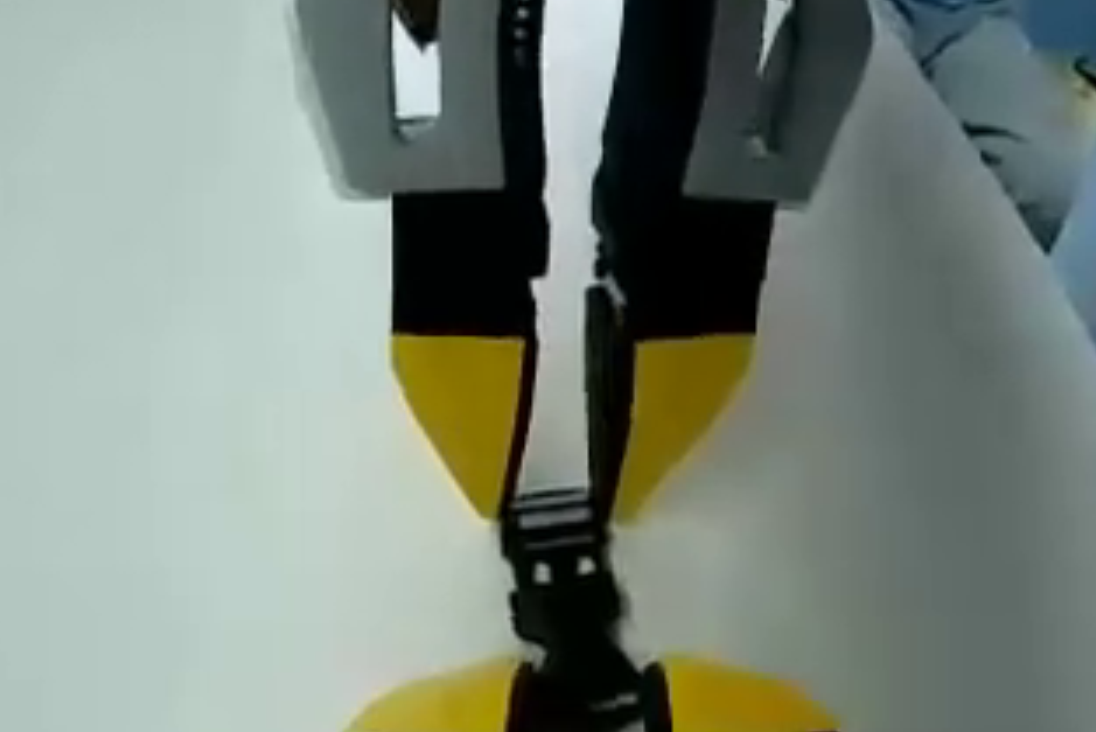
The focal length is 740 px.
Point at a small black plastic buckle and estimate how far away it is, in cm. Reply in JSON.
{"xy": [569, 604], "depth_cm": 13.1}
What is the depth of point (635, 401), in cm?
12.2
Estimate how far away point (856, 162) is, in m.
0.239
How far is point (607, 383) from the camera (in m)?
0.129
